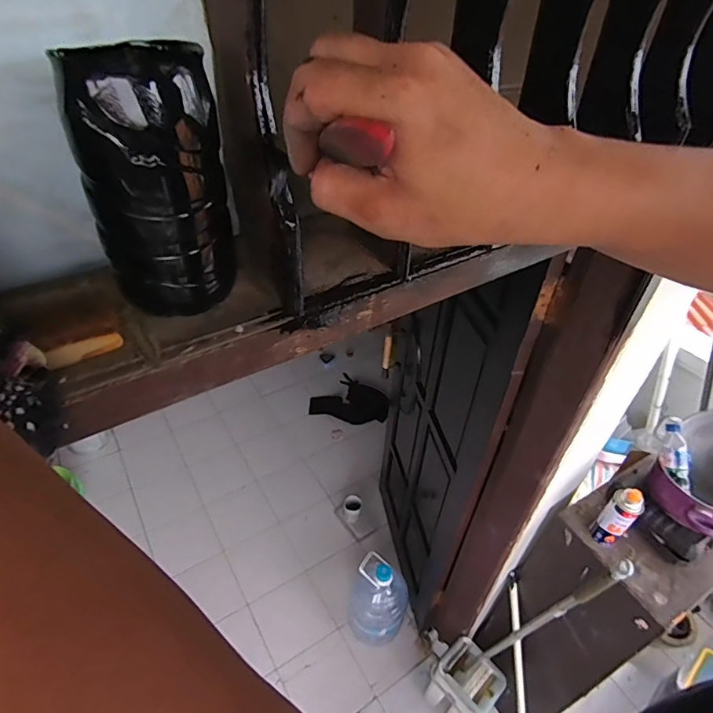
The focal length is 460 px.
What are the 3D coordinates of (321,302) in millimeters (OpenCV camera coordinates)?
(-28, -43, 370)

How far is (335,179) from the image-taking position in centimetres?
20.7

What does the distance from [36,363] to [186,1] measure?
26.2cm

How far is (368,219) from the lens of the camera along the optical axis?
207 mm

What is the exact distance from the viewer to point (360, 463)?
8.546 ft

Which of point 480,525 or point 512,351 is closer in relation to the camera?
point 512,351

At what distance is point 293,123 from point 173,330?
177mm

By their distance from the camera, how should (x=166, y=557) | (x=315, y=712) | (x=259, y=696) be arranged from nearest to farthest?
(x=259, y=696) → (x=315, y=712) → (x=166, y=557)

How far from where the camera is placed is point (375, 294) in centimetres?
38.3

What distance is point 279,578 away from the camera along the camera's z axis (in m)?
2.246

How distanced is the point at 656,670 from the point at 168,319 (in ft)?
9.035

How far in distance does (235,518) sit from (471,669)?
4.231 feet

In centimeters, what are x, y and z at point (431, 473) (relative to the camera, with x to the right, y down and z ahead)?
(36.4, 57.0, 225.7)

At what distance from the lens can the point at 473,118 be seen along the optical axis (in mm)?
182

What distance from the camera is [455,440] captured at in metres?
1.431

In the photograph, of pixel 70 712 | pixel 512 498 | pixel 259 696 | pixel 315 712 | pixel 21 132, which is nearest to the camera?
pixel 70 712

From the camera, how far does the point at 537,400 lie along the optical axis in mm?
1102

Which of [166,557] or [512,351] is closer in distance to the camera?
[512,351]

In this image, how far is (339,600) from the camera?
213.0 cm

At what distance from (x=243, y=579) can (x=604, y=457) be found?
6.257 ft

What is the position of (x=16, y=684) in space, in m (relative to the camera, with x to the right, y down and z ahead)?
(-0.076, 0.073, 0.103)

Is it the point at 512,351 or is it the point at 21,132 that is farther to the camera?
the point at 512,351

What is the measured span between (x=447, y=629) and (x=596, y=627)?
70.5cm
